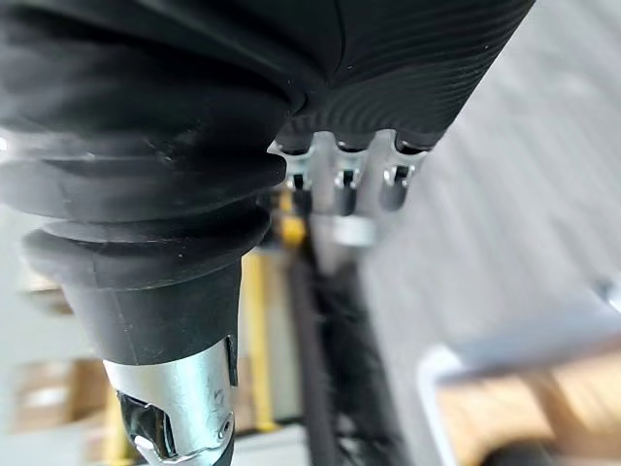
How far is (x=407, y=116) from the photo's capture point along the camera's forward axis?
0.308 ft

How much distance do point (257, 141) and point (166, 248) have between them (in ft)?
0.10

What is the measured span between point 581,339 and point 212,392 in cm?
26.9

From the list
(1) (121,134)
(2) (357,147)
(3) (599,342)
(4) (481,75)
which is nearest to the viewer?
(1) (121,134)

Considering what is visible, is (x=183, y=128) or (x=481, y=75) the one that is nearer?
(x=183, y=128)

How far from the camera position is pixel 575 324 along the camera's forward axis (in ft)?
0.72

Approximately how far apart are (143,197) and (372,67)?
61mm

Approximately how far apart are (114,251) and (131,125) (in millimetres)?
27

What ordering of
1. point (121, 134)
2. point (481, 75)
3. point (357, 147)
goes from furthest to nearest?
point (357, 147) > point (481, 75) > point (121, 134)

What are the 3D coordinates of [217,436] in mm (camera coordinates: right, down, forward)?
(-25, 55, 85)

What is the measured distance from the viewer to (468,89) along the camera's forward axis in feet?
0.27

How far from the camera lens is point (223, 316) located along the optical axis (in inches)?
3.18

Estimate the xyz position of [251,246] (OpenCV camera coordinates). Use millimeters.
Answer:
(-13, 0, 74)

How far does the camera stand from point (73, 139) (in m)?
0.05

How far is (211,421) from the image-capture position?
0.282 ft

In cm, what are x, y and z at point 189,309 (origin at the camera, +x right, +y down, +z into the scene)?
(-2.9, 1.6, 7.4)

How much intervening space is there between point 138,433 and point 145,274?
0.05 m

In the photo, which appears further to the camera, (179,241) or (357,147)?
(357,147)

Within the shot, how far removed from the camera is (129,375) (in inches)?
2.90

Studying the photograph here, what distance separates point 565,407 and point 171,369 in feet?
0.95

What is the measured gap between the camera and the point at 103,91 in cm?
4.5

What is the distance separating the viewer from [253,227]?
2.94 inches

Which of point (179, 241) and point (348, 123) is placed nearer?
point (179, 241)
